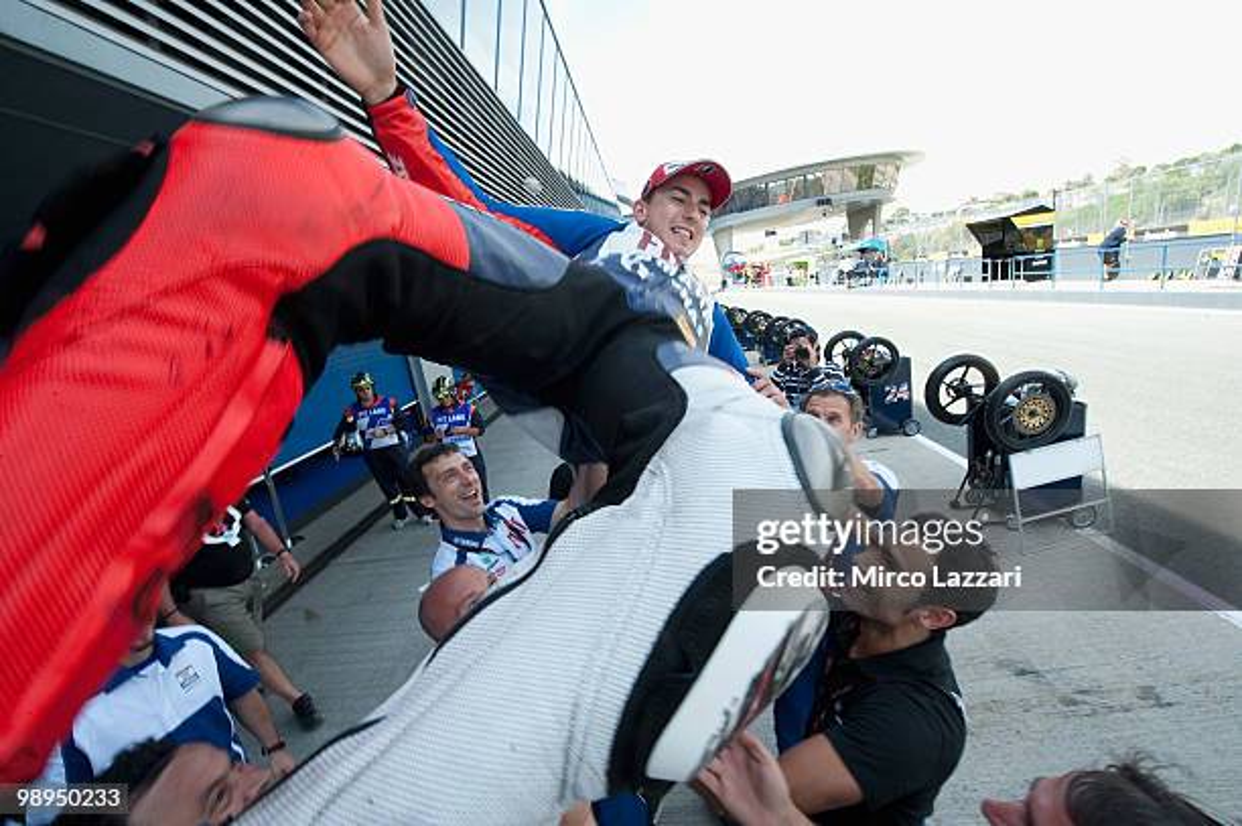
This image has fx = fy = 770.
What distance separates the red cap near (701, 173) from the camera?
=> Approx. 1.81 m.
